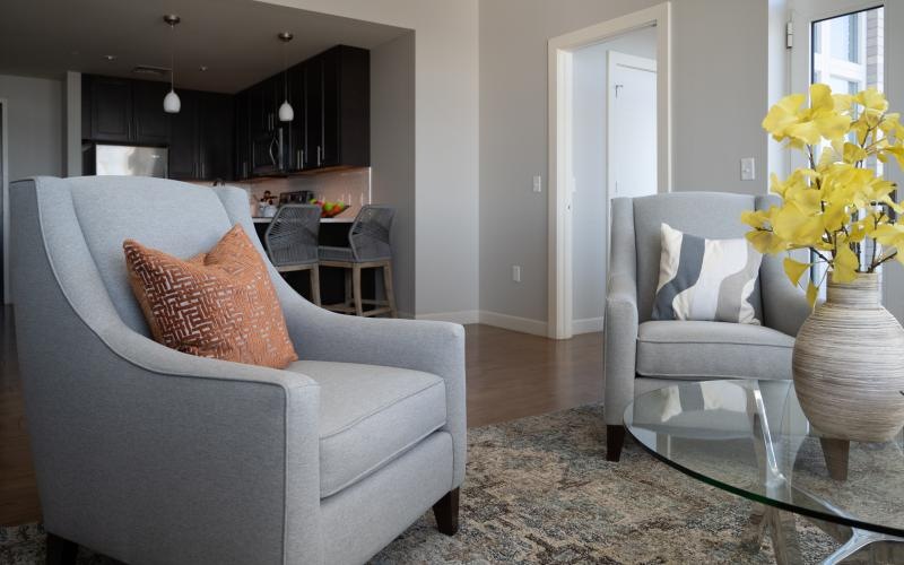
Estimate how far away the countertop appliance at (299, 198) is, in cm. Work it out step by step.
Opposite edges: (279, 197), (314, 196)
True span ≈ 38.5 cm
Span in the image = √((314 - 279)² + (197 - 196)²) = 35 px
Focal length ≈ 700 px
Depth = focal length · true span / span in the image = 700 · 38.5 / 35 = 770.0 cm
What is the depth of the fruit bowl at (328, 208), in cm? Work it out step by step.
Opposite edges: (311, 203), (350, 206)
True span ≈ 33.5 cm
Span in the image = √((350 - 311)² + (206 - 203)²) = 39 px
Depth = focal length · true span / span in the image = 700 · 33.5 / 39 = 601.3 cm
